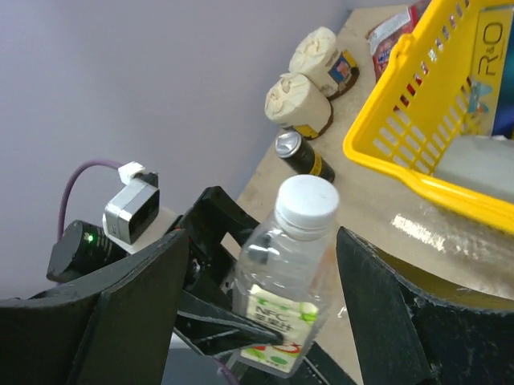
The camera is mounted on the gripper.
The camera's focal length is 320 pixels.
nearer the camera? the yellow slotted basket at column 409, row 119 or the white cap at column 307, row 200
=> The white cap.
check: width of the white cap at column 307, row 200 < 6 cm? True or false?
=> True.
